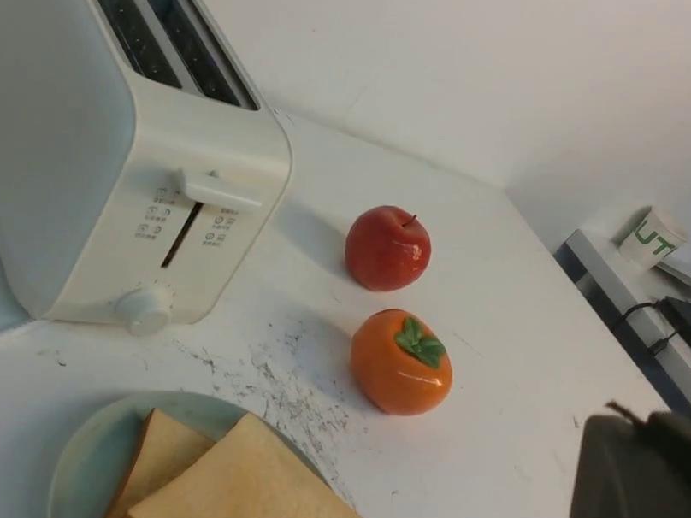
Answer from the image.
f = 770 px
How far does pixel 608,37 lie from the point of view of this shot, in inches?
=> 41.5 inches
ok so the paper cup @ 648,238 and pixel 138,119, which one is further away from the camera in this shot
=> the paper cup @ 648,238
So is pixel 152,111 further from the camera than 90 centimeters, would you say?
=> no
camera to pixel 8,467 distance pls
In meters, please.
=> 0.392 meters
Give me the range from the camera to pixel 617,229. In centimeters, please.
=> 138.2 centimeters
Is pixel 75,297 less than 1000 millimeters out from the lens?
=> yes
